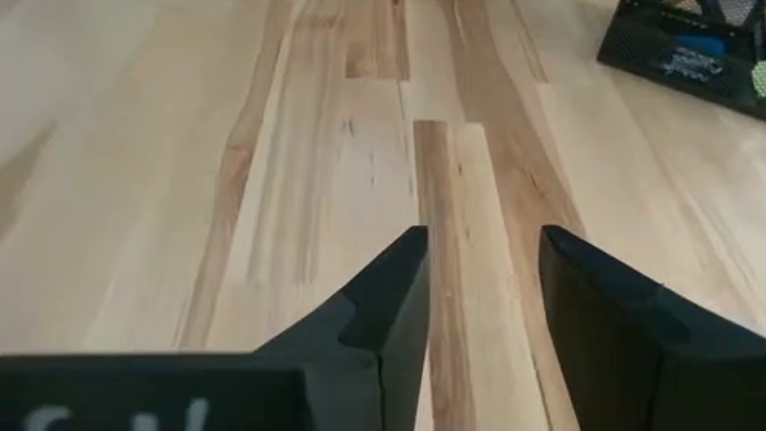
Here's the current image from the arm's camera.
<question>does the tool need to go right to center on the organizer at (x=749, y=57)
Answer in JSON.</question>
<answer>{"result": true}</answer>
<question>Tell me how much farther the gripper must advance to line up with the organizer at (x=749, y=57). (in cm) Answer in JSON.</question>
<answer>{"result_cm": 27.2}</answer>
